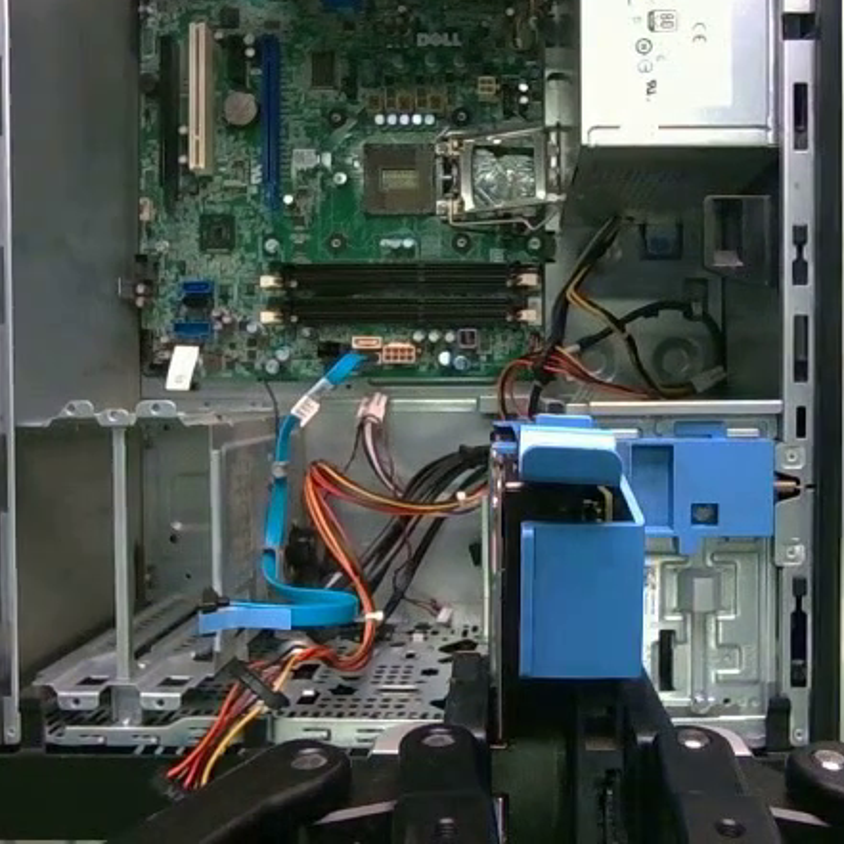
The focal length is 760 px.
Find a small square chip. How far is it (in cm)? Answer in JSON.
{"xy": [400, 188], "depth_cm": 44.6}
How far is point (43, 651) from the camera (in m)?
0.33
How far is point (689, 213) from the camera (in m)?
0.46
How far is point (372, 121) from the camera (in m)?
0.45
